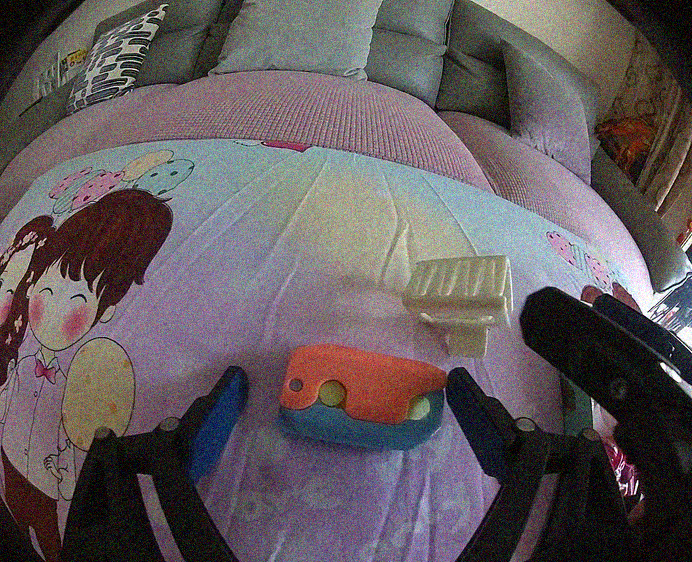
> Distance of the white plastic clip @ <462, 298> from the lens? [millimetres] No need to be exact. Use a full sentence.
The white plastic clip @ <462, 298> lies at roughly 106 mm from the camera.
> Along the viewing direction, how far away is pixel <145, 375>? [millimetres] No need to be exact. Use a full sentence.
The camera is separated from pixel <145, 375> by 98 mm.
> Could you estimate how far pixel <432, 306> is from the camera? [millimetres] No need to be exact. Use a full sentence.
From the lens, pixel <432, 306> is about 117 mm away.
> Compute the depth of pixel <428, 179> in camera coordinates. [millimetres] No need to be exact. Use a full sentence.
The estimated depth of pixel <428, 179> from the camera is 238 mm.
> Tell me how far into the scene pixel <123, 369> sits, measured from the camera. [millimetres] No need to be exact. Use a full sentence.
The distance between the camera and pixel <123, 369> comes out to 95 mm.
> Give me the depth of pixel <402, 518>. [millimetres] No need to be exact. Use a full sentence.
Along the camera's viewing axis, pixel <402, 518> is 88 mm out.
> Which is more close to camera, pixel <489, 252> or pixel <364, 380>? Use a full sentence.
Comparing how far pixel <489, 252> and pixel <364, 380> are from the camera, the nearer is pixel <364, 380>.
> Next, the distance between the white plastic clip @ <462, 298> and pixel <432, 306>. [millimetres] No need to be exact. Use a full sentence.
The straight-line distance between the white plastic clip @ <462, 298> and pixel <432, 306> is 16 mm.
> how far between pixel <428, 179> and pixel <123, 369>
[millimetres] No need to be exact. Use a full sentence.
A straight line from pixel <428, 179> to pixel <123, 369> would be 287 mm long.
